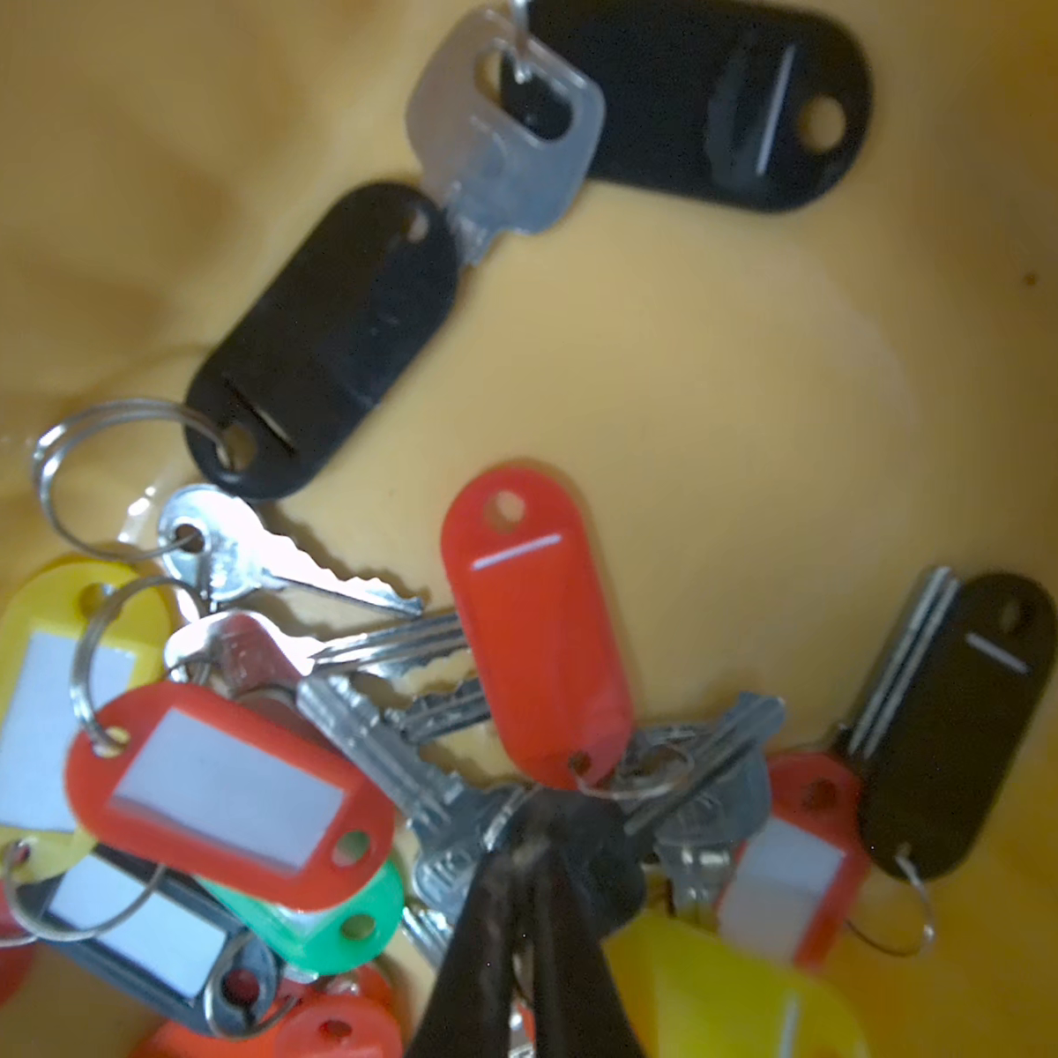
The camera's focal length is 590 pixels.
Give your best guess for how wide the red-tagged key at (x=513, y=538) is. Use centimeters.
Approximately 2.1cm
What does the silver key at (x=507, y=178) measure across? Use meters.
Approximately 0.025m
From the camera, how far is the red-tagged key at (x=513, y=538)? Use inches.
Approximately 3.5in
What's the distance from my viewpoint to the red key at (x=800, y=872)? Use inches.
Approximately 3.7in
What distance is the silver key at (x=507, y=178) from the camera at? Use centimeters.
Approximately 8.1cm
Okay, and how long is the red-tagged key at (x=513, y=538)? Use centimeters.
Approximately 4.7cm
